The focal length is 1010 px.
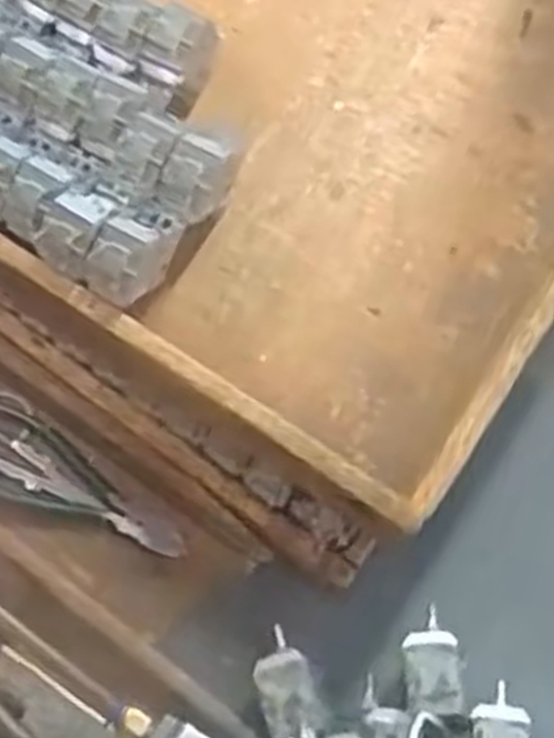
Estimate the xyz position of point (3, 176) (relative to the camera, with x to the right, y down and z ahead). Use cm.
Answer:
(-12.1, -8.5, 43.3)

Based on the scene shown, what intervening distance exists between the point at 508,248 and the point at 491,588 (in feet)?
0.547

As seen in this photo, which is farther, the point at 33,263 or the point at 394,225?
the point at 394,225

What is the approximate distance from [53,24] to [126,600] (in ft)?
0.942

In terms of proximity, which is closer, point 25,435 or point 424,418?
point 424,418

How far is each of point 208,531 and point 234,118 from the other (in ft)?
0.699

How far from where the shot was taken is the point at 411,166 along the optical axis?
52.1cm

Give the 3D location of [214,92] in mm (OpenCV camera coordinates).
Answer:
(-33, -147, 529)

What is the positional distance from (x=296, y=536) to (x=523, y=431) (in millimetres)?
156

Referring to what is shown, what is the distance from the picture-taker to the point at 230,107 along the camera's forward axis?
1.724 ft

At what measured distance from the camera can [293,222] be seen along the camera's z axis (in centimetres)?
50.5

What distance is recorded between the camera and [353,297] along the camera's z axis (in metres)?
0.492

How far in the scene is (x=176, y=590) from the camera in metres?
0.507

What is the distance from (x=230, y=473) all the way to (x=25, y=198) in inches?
6.51

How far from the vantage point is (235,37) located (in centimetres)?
53.3

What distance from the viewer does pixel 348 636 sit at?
1.630ft

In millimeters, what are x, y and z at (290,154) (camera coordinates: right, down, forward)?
(6, -111, 520)

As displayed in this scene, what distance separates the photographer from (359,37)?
0.536 m

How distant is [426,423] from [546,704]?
15.4 centimetres

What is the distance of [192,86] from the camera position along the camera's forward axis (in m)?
0.502
